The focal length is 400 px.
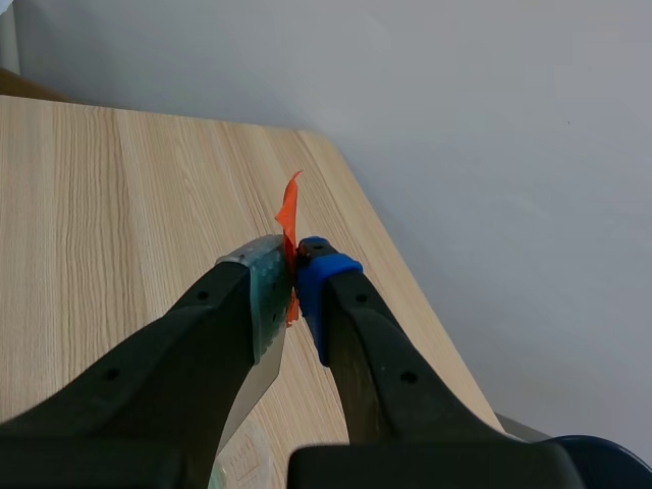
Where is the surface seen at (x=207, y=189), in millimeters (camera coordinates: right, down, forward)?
(-182, -77, 581)

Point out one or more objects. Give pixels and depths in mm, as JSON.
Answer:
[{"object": "grey metal strip", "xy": [267, 294], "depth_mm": 112}]

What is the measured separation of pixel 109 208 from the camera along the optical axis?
0.494 metres

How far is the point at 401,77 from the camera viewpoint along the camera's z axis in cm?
71.0

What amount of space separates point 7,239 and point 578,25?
0.820 metres

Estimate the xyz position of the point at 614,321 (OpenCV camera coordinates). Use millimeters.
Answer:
(703, 197, 979)

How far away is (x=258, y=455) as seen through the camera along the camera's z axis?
313 mm

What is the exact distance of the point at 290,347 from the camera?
46.9cm

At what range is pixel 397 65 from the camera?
2.294 ft

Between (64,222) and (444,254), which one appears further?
(444,254)

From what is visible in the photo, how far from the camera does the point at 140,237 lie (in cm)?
48.4

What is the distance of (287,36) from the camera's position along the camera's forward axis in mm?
698

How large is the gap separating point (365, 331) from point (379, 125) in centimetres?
74.6

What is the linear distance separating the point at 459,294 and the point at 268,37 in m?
0.738

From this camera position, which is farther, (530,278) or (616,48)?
(530,278)

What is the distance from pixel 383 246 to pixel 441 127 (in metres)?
0.272

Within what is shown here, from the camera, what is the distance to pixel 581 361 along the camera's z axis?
3.596 feet

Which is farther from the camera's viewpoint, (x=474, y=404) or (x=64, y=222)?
(x=474, y=404)
